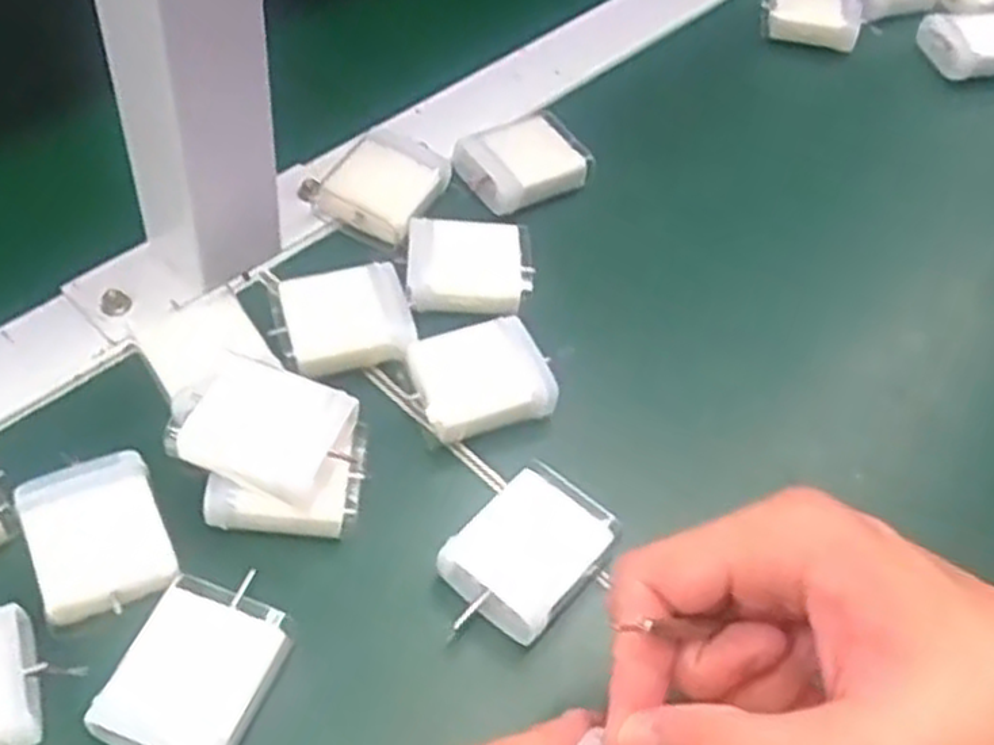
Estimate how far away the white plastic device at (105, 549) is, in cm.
32.3
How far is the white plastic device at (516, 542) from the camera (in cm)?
33.8
